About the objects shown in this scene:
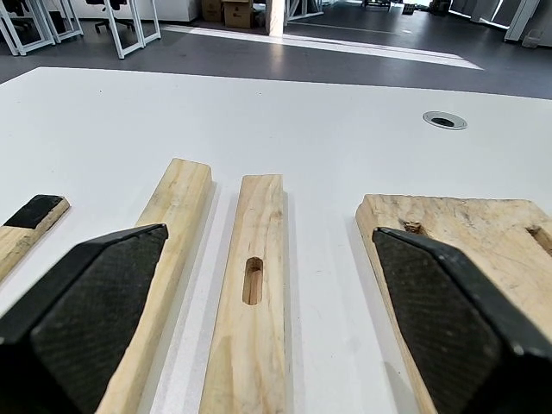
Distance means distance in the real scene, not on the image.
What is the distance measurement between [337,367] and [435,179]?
22.5cm

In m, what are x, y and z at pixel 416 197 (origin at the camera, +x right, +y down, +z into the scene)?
(0.110, -0.019, 0.207)

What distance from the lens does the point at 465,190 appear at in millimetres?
262

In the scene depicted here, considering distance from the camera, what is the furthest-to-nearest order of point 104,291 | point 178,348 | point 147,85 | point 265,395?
point 147,85, point 178,348, point 265,395, point 104,291

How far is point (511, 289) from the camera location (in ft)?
0.49

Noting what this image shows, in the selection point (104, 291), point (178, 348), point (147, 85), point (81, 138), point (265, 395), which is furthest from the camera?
point (147, 85)

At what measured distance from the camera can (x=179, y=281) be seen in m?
0.17

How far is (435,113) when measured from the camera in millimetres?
397

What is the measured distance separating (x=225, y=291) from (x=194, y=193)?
90mm

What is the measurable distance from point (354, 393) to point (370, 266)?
8.3 centimetres

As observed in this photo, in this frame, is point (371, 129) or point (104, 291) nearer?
point (104, 291)

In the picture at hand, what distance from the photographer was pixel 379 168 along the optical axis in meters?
0.28

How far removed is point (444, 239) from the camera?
0.17 meters

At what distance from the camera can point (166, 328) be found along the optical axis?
0.15 m

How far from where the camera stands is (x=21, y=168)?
254 mm

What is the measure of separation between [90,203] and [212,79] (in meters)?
0.32

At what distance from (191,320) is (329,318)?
3.22 inches

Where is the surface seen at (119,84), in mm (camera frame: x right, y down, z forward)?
(-249, -217, 414)

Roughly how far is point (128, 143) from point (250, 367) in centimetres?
28.1

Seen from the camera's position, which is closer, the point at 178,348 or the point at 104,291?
the point at 104,291

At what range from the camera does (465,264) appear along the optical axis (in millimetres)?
62

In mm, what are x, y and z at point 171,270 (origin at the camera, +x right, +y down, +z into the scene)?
(-62, 29, 155)

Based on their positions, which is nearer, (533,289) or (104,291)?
(104,291)
